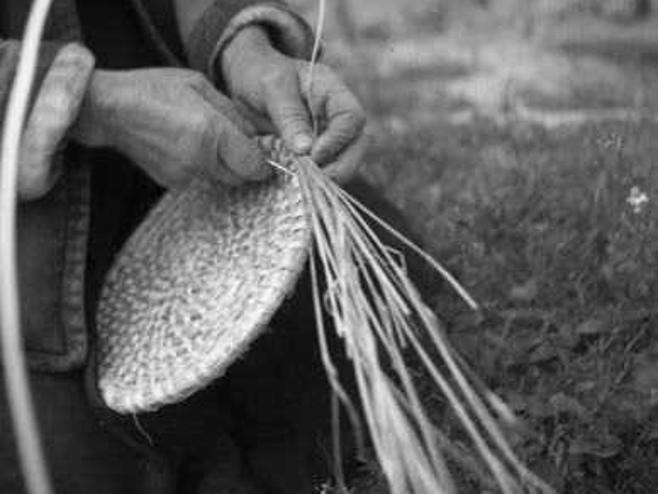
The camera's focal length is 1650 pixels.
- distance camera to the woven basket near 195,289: 1119 millimeters
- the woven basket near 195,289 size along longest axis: 195 millimeters
